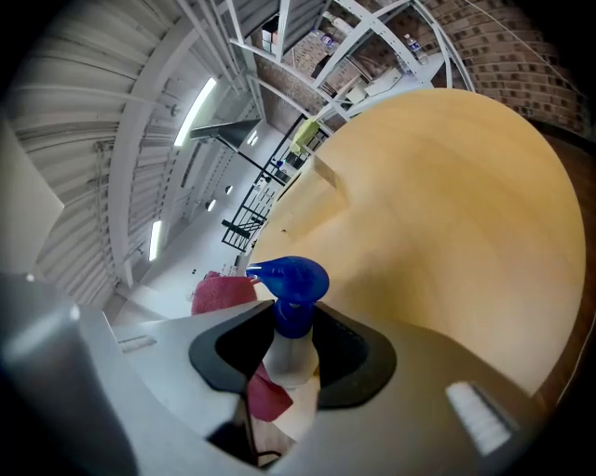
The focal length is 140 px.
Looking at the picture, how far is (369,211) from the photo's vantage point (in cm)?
21.5

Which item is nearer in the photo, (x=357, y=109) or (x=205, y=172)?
(x=357, y=109)

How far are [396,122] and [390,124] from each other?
0.017 meters

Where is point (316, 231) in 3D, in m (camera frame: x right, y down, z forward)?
(0.048, -0.005, 0.322)

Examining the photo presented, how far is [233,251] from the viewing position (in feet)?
17.753

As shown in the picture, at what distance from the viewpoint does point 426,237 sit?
4.82 inches

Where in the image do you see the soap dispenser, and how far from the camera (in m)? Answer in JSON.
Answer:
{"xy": [293, 283], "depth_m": 0.085}

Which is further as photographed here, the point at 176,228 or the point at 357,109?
the point at 176,228

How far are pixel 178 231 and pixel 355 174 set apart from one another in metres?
6.012

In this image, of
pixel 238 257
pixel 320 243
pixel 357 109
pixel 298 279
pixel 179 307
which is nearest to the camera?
pixel 298 279

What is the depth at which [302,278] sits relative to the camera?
8.6 cm

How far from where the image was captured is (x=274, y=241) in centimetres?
54.0

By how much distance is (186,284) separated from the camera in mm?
3352

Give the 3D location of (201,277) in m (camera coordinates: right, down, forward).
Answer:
(-2.920, 1.386, 3.827)

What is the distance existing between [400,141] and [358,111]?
1.180 meters

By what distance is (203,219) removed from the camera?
5299 millimetres

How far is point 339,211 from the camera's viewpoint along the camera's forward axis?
284 millimetres

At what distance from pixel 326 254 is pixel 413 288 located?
15.8 centimetres
